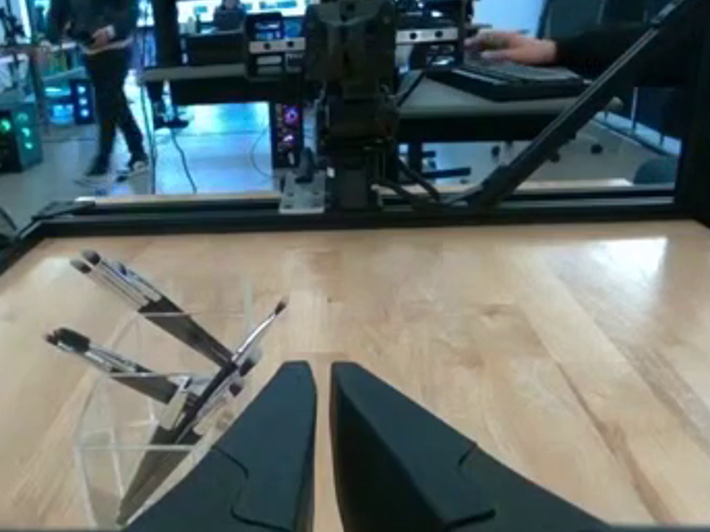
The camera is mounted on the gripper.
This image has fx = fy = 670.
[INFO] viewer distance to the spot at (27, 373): 475 millimetres
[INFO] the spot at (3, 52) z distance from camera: 4032 millimetres
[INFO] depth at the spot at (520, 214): 773 millimetres
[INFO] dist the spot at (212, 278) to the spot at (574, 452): 370 millimetres
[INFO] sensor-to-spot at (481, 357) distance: 497 millimetres
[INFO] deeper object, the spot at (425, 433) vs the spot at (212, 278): The spot at (212, 278)
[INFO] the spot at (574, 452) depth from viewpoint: 397 millimetres
